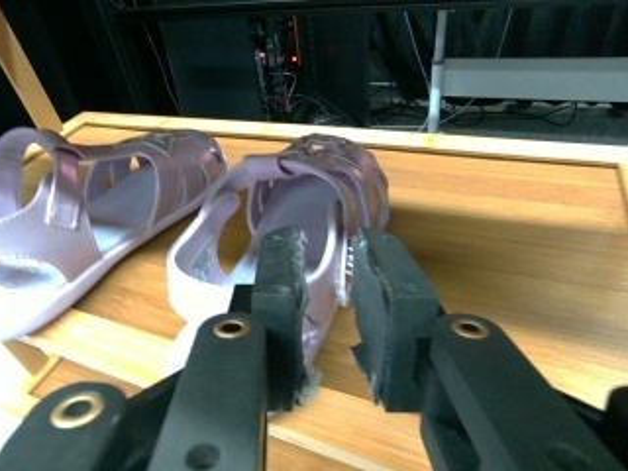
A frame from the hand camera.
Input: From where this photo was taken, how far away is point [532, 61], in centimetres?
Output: 161.6
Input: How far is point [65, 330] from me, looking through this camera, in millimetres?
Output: 192
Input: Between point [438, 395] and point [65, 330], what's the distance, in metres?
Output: 0.183
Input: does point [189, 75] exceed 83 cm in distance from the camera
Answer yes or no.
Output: yes
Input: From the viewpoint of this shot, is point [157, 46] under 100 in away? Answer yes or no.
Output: yes
